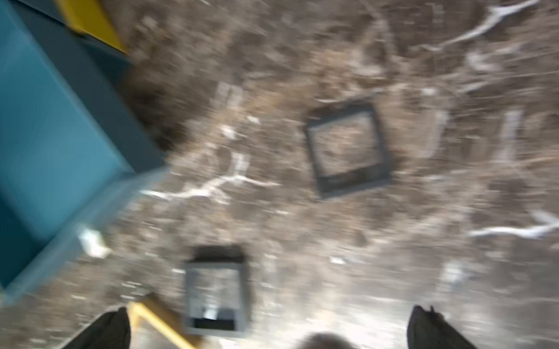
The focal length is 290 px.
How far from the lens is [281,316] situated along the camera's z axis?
0.995 feet

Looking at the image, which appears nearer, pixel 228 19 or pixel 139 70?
pixel 228 19

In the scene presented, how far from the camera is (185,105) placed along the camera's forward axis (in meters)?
0.325

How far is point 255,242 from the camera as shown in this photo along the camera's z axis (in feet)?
1.012

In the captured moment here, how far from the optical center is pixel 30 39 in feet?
0.693

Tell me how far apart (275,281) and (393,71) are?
0.733ft

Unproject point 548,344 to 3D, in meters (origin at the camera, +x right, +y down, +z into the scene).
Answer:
(0.213, 0.125, 0.249)

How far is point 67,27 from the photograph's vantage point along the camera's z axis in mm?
261

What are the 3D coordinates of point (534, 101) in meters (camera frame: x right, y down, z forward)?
(0.208, -0.056, 0.246)

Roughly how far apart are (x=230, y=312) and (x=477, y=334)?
22.7 centimetres

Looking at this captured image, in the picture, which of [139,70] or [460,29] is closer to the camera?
[460,29]

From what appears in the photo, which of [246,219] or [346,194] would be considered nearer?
[346,194]

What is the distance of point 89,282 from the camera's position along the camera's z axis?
14.29 inches

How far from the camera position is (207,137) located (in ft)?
1.049

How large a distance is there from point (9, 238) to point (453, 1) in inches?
18.76

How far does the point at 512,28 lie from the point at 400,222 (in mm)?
179

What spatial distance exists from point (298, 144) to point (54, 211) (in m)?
0.265

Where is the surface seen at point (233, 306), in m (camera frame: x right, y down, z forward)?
(-0.050, 0.131, 0.316)

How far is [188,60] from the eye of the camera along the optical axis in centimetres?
32.4

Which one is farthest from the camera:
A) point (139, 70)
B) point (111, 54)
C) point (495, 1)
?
point (139, 70)

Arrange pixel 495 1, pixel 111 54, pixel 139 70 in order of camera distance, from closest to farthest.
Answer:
1. pixel 495 1
2. pixel 111 54
3. pixel 139 70

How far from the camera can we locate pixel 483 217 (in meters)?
0.258

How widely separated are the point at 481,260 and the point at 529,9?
199mm
